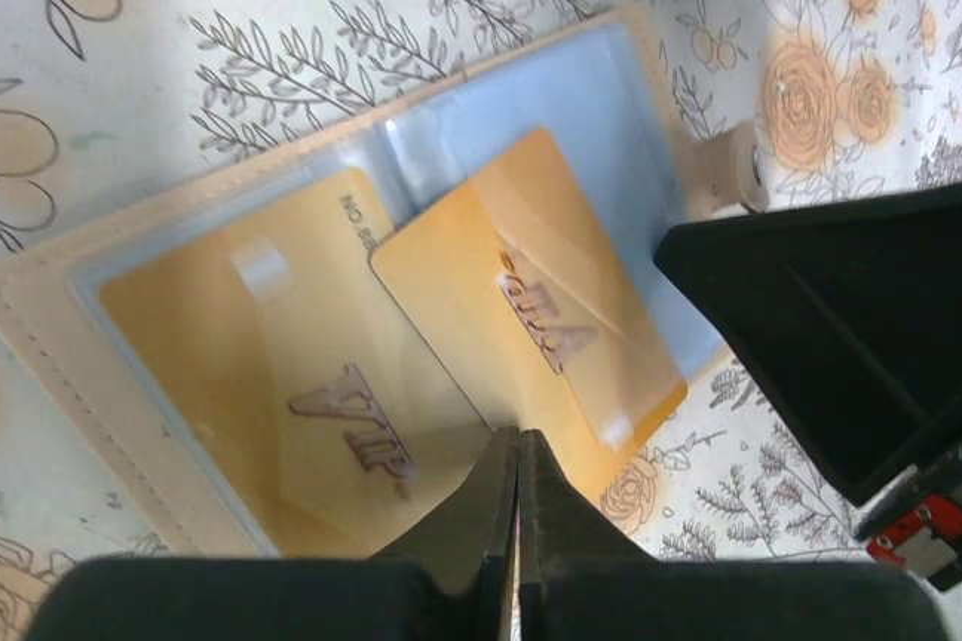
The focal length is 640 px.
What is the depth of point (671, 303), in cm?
18.3
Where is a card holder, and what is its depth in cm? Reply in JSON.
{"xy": [576, 88], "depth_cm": 16.0}
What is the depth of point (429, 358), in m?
0.142
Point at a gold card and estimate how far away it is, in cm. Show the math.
Location: (324, 407)
Endpoints: (194, 437), (417, 332)
Size in the image = sqrt((417 - 194)**2 + (437 - 332)**2) = 246 px
Physical size ~ 4.8 cm
Depth = focal length * physical size / size in the image = 640 * 4.8 / 246 = 12.5 cm
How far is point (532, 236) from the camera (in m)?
0.154
